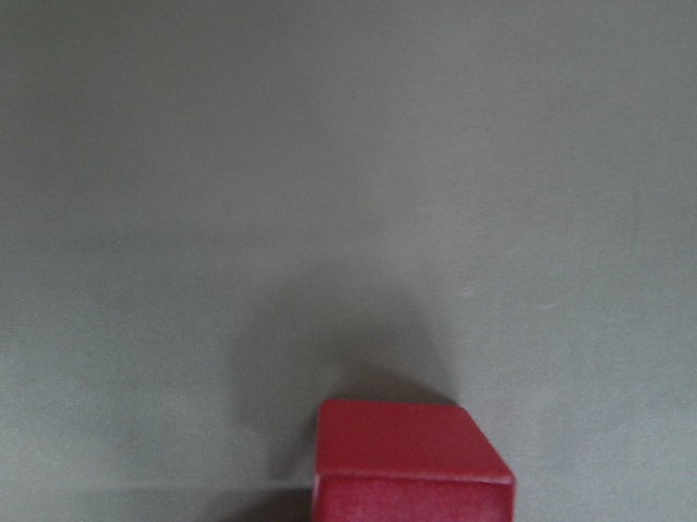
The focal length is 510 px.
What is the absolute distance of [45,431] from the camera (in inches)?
6.63

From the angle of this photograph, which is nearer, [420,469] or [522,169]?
[420,469]

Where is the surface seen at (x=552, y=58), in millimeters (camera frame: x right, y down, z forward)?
(67, -67, 165)

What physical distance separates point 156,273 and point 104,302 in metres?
0.02

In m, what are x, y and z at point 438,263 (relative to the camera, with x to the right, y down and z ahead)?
(0.030, 0.000, 0.169)

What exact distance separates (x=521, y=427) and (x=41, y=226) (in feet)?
0.57

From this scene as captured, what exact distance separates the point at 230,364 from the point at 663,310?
14.9cm

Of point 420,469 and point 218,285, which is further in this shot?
point 218,285

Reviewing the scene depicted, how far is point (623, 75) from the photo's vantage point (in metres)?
0.17

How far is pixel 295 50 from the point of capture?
6.38 inches

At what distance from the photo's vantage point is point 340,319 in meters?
0.17

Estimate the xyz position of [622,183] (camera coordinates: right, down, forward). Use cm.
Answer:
(9.1, -2.7, 16.9)

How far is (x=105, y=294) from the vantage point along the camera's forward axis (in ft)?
0.54

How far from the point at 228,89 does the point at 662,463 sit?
0.20 metres

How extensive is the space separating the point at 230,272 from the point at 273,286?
1.5cm

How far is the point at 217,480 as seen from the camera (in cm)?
17.2

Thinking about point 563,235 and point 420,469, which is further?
point 563,235

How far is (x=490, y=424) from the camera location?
0.570 feet

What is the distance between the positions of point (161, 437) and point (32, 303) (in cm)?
6.1

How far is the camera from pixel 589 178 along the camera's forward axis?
16.9 cm

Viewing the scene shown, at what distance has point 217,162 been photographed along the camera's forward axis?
6.45 inches
